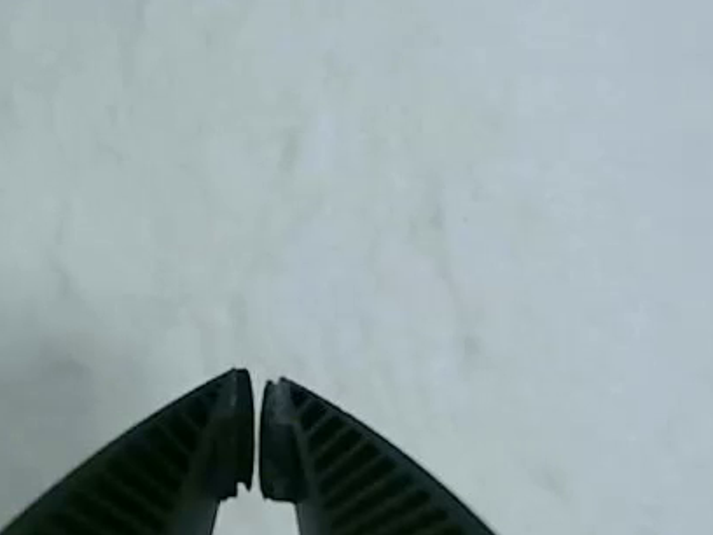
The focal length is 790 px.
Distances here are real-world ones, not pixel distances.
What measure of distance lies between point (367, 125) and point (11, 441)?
0.121 metres

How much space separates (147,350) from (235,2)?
0.099 meters

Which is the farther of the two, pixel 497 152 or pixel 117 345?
pixel 497 152

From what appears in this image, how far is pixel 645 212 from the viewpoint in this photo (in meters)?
0.216

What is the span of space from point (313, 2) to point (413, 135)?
47mm

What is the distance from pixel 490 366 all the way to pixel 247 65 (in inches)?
4.04

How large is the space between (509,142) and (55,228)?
122 mm

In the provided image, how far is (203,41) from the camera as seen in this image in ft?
0.705

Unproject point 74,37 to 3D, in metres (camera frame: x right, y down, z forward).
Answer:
(-0.076, -0.062, 0.211)

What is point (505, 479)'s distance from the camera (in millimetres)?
195

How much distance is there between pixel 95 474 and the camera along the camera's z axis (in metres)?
0.104

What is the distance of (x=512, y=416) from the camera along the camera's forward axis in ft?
0.652

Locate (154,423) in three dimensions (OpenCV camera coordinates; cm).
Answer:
(-3.1, 2.4, 11.8)

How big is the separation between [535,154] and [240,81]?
8.2cm

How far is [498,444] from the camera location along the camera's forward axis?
0.645 feet

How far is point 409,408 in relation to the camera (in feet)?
0.644

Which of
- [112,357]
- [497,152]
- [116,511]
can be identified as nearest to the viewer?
[116,511]

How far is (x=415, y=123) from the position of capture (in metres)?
0.216

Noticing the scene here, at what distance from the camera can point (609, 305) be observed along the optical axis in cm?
20.9

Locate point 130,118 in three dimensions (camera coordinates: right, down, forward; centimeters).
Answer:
(-6.0, -4.0, 20.7)

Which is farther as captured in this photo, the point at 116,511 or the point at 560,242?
the point at 560,242

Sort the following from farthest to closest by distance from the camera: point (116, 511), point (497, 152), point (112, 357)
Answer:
point (497, 152) → point (112, 357) → point (116, 511)

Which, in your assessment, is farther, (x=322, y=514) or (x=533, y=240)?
(x=533, y=240)
